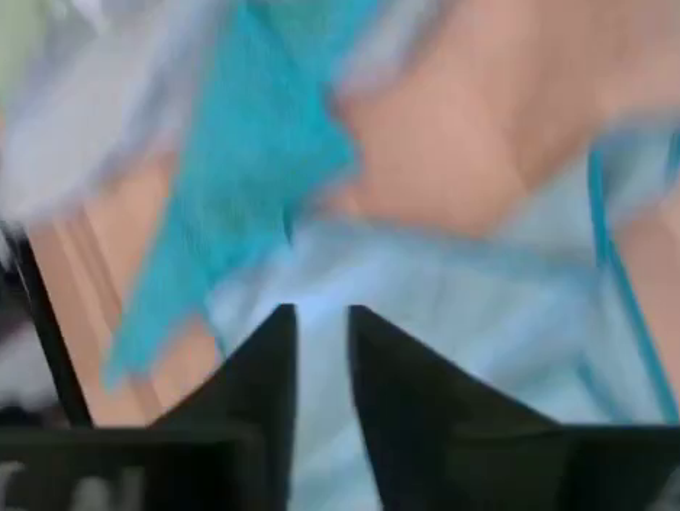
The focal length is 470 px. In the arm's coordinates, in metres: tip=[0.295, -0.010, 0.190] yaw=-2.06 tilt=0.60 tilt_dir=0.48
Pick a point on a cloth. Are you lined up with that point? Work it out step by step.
Cloth: pixel (513, 301)
Going straight down, the gripper lands at: (463, 272)
Offset right in the picture ≈ 0.027 m
Offset up in the picture ≈ -0.015 m
Picture right, in the arm's axes = (cos(yaw), sin(yaw)) = (cos(-2.06), sin(-2.06)) = (-0.470, -0.883)
Picture up, in the arm's axes = (-sin(yaw), cos(yaw)) = (0.883, -0.470)
Move = offset right × picture right + offset up × picture up = 0.027 × (-0.470, -0.883) + (-0.015) × (0.883, -0.470) = (-0.026, -0.017) m
Target = tip + move = (0.295, -0.010) + (-0.026, -0.017) = (0.269, -0.027) m
Length of the move = √((-0.026)² + (-0.017)²) = 0.031 m
Lined up (within 0.02 m)? 0.031 ≥ 0.02, so no
